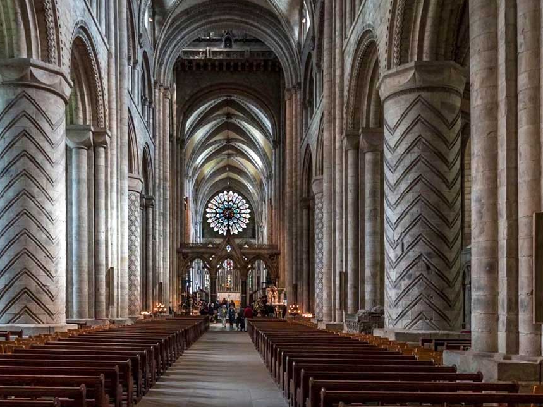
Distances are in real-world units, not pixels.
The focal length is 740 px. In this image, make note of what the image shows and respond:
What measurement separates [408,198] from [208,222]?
62143 mm

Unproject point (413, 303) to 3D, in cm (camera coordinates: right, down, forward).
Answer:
(288, 203, 1529)

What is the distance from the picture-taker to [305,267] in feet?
123

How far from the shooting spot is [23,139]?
15.2 m

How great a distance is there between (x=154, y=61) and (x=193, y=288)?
103 ft

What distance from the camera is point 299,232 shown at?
126 feet

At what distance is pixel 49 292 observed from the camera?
15.5 metres

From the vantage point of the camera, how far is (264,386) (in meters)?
13.0

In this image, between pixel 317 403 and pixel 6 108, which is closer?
pixel 317 403

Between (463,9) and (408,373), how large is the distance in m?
9.62

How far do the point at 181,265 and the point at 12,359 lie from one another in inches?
1468

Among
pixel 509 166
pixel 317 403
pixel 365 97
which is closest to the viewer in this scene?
pixel 317 403

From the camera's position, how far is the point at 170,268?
43.8 meters

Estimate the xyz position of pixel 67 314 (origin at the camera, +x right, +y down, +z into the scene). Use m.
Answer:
(-5.77, 3.15, 20.73)

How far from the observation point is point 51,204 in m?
15.6

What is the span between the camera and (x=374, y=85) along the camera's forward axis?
20716mm

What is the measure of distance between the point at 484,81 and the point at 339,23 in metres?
13.3

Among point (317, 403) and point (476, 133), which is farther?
point (476, 133)

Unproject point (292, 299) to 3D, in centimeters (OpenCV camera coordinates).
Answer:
(115, 515, 3998)

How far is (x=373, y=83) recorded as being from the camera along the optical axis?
20.7 meters

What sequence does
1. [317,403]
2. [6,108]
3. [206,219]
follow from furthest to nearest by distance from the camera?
[206,219], [6,108], [317,403]

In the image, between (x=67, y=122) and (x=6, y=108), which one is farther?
(x=67, y=122)

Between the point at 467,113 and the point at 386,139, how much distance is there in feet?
32.1
